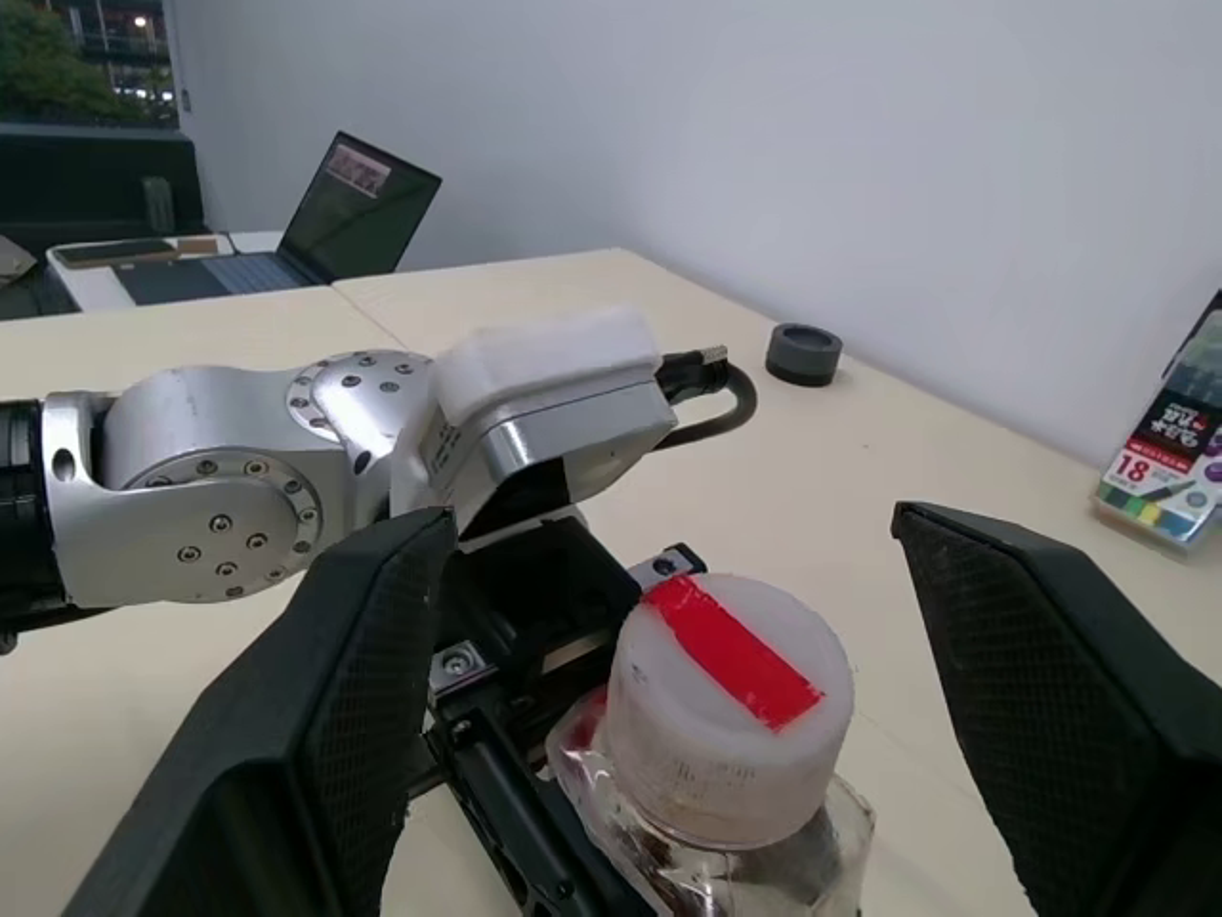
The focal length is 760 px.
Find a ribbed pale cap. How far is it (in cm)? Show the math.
Location: (737, 705)
Edge pixels: (690, 843), (761, 582)
Apparent span = √((761 − 690)² + (843 − 582)²) = 270 px
Physical span ≈ 4.4 cm
Depth = focal length × physical span / apparent span = 760 × 4.4 / 270 = 12.4 cm
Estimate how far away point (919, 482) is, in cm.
55.9
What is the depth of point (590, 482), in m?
0.170
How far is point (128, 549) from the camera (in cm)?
19.5
